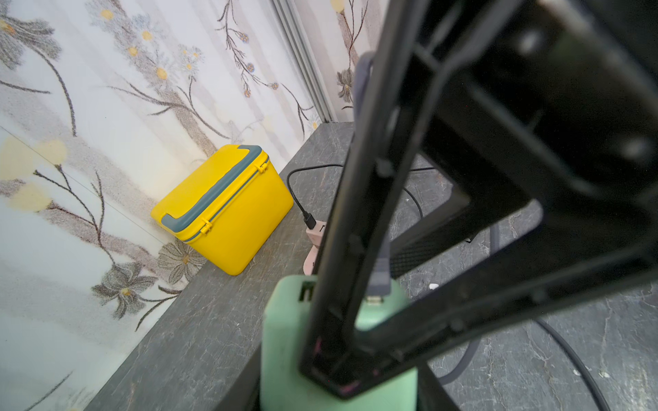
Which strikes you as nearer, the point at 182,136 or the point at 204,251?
the point at 204,251

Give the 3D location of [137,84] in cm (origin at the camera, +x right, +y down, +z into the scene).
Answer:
(-38.2, -21.6, 44.5)

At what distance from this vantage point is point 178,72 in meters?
0.498

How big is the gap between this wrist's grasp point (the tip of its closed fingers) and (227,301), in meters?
0.407

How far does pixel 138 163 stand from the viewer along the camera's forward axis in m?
0.457

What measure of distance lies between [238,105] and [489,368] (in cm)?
69.9

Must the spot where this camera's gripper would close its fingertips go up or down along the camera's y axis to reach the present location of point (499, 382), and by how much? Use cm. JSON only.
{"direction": "down", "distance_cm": 12.4}

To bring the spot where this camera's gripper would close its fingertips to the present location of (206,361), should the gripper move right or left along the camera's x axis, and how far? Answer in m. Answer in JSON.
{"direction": "left", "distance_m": 0.203}

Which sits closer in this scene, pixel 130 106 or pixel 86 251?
pixel 86 251

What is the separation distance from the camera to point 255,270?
45.6 cm

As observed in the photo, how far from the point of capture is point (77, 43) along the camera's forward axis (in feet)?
1.239

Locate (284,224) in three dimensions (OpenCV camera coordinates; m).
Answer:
(-0.113, 0.045, 0.519)

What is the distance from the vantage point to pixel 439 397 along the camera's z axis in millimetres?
57

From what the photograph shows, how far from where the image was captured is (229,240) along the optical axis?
433 millimetres

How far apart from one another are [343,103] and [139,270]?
2.343ft

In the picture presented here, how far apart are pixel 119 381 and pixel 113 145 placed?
39.1 centimetres

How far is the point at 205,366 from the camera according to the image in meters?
0.359

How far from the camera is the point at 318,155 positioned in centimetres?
66.9

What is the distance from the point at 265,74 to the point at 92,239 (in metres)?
0.544

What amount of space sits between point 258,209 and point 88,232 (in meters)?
0.290

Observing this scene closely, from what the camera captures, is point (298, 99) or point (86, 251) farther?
point (298, 99)

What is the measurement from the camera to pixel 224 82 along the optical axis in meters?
0.582

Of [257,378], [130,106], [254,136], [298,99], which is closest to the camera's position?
[257,378]

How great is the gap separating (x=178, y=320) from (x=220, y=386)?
177 millimetres

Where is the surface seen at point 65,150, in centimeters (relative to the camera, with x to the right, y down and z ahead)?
(-44.5, -8.1, 37.9)

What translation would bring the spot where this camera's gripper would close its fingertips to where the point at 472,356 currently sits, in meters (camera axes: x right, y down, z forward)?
(0.155, 0.111, 0.164)

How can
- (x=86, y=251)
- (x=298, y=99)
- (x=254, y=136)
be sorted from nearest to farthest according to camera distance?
(x=86, y=251) < (x=254, y=136) < (x=298, y=99)
